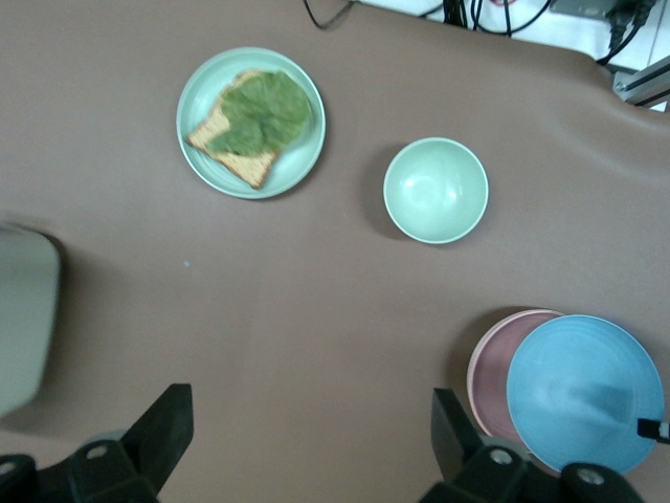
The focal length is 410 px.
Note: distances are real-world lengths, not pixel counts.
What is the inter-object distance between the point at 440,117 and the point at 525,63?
5.58 inches

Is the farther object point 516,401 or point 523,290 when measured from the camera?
point 523,290

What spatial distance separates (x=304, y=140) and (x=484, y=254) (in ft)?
0.972

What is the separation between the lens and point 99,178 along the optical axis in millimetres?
565

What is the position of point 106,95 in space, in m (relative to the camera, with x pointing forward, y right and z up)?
(0.560, -0.323, 0.223)

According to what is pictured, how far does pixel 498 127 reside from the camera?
56.6cm

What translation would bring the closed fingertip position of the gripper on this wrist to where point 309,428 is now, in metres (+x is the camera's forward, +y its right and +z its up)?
(0.414, -0.031, -0.184)

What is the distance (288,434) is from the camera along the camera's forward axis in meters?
0.578

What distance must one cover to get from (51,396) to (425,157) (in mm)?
624

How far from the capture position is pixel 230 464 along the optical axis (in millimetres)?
579

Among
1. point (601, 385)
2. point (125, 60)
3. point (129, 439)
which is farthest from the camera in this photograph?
point (125, 60)

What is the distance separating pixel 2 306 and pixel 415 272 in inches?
20.02

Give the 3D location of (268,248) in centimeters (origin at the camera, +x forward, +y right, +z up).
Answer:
(56.9, -9.8, 1.0)

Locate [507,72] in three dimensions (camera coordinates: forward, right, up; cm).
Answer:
(56.4, 23.6, 25.6)

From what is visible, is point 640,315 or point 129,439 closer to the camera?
point 129,439

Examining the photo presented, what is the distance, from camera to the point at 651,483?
57.5cm

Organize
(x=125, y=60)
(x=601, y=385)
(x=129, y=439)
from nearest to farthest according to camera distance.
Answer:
(x=129, y=439)
(x=601, y=385)
(x=125, y=60)

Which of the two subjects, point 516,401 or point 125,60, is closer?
point 516,401

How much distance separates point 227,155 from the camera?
0.540 metres

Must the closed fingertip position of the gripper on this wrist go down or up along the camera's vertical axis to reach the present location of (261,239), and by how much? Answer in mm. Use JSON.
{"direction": "up", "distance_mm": 85}

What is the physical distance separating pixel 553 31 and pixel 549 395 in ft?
1.618

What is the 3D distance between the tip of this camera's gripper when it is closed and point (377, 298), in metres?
0.414

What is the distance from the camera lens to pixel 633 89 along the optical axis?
54.8cm

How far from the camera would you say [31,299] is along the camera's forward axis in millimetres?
508

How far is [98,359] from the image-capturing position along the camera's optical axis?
57.4 cm

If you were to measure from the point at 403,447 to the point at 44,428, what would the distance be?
0.515 m

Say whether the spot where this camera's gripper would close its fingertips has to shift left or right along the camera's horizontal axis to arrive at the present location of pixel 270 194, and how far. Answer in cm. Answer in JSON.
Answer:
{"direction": "left", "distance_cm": 8.1}
